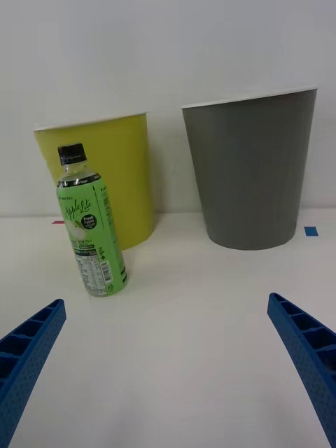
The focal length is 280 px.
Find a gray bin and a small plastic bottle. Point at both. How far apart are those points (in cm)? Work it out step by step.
Gray bin: at (252, 171), depth ~ 38.9 cm
Small plastic bottle: at (91, 236), depth ~ 34.5 cm
Offset in the image plane ~ 23.4 cm
Depth offset = 38.9 - 34.5 = 4.4 cm
Total distance = sqrt(offset in the image plane**2 + depth offset**2) = sqrt(23.4**2 + 4.4**2) = 23.8 cm
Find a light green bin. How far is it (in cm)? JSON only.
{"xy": [116, 178], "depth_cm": 45.2}
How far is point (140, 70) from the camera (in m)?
0.524
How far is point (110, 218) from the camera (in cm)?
36.0
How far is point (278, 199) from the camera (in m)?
0.412
